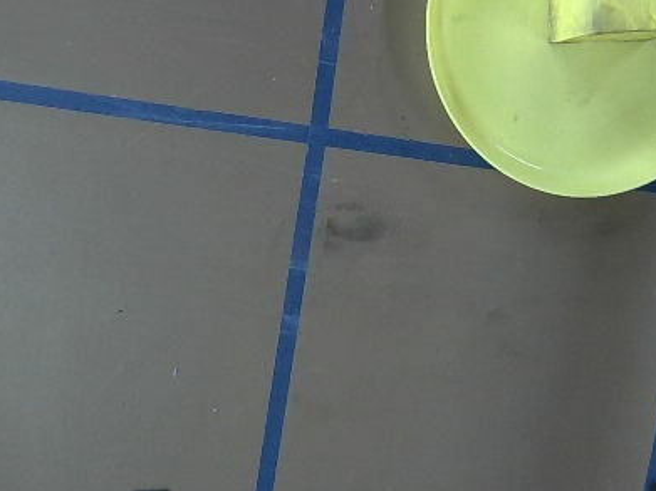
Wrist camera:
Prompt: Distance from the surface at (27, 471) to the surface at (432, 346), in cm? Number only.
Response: 24

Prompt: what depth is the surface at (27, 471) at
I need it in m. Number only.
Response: 0.44

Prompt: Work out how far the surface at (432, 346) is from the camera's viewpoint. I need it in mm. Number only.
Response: 450

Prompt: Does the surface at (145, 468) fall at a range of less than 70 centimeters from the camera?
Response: Yep

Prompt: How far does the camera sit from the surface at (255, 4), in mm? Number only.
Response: 404

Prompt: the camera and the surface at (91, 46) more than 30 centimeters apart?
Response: Yep

